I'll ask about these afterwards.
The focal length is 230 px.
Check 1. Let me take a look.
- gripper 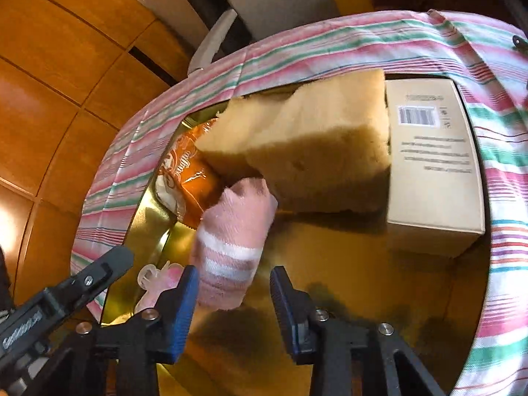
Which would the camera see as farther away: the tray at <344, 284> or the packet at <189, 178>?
The packet
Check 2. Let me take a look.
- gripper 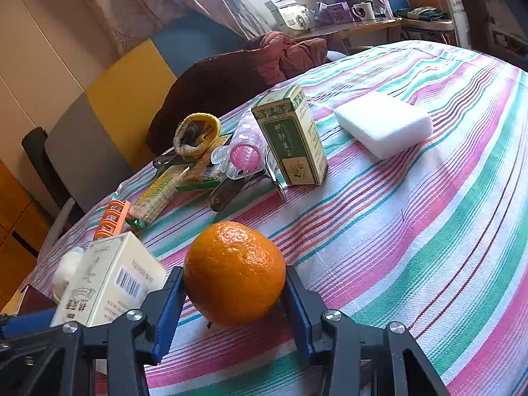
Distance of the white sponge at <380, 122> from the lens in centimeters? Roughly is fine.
14 centimetres
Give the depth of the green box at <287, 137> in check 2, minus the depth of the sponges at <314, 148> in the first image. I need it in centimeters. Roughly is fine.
4 centimetres
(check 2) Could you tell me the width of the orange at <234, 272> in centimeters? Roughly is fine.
5 centimetres
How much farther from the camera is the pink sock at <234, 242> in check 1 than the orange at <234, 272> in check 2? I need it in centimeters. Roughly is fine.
5 centimetres
